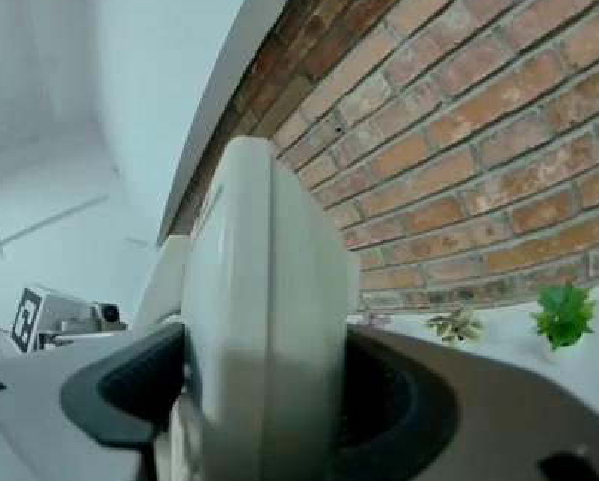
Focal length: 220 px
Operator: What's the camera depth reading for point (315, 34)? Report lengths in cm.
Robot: 33 cm
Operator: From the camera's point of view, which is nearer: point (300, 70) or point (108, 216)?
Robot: point (300, 70)
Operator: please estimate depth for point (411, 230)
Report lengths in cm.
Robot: 42 cm
